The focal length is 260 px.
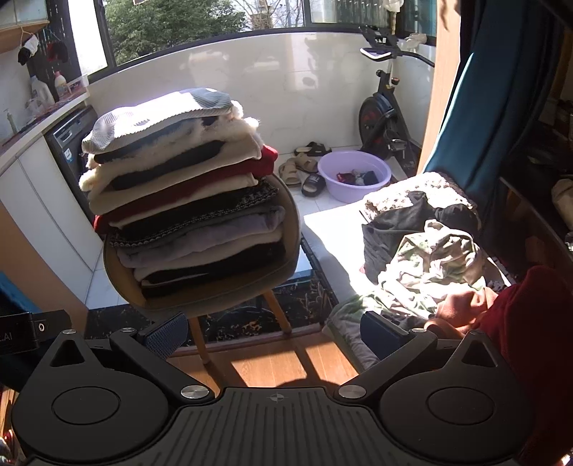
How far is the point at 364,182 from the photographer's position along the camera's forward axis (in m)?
1.633

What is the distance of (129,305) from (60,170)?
34.78 inches

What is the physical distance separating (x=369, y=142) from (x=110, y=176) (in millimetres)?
1659

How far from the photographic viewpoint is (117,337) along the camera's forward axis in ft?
0.258

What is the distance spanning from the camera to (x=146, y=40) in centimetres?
136.8

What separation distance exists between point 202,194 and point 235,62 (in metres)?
1.450

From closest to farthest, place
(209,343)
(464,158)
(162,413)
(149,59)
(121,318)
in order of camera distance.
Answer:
(162,413), (464,158), (209,343), (121,318), (149,59)

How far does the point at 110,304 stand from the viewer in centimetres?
121.6

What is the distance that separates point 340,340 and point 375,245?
25.0cm

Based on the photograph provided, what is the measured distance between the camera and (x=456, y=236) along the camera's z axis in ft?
1.789

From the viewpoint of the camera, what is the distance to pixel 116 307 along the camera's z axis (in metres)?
1.204

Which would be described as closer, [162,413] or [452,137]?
[162,413]

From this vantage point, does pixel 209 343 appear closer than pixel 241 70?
Yes

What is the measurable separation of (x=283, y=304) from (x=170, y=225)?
2.003 feet

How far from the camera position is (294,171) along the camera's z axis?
183.9 cm

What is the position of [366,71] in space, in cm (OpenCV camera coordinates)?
(70.1, -135.5, 161.1)

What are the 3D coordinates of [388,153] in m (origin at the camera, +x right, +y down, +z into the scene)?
(0.763, -0.643, 1.579)

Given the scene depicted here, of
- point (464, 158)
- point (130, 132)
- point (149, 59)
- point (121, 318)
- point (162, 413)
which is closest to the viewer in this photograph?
point (162, 413)

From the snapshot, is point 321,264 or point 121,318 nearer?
point 321,264

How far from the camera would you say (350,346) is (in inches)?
18.83

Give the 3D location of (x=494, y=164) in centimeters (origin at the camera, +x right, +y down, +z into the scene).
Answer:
(60.7, -23.6, 52.1)

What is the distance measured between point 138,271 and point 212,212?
0.255m

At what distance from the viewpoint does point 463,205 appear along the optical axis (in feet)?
1.864
